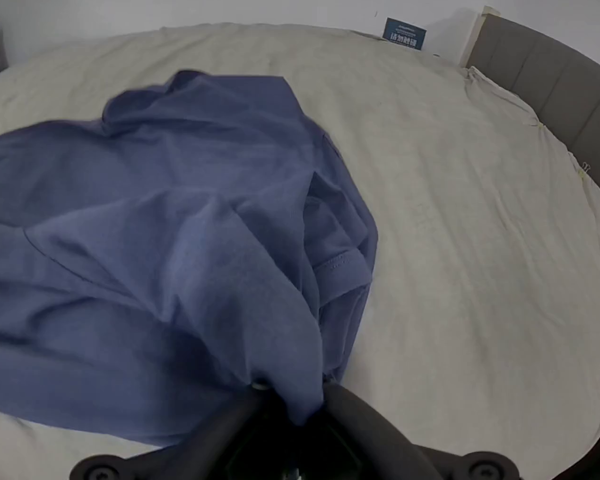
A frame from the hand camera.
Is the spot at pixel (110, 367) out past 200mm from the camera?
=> nope
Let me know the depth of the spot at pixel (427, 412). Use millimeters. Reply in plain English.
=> From the lens, the spot at pixel (427, 412) is about 123mm away.
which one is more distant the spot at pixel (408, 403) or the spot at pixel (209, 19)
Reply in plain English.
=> Between the spot at pixel (408, 403) and the spot at pixel (209, 19), the more distant from the lens is the spot at pixel (209, 19).
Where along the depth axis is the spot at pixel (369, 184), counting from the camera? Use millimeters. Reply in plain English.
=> Along the camera's viewing axis, the spot at pixel (369, 184) is 222mm out.
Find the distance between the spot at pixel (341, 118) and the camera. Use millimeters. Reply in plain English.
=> The scene depth at the spot at pixel (341, 118) is 284mm.
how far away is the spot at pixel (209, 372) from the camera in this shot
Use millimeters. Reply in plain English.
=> The scene depth at the spot at pixel (209, 372) is 123mm.
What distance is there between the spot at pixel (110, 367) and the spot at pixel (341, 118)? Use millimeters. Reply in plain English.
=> As the crow flies, the spot at pixel (110, 367) to the spot at pixel (341, 118) is 307mm.
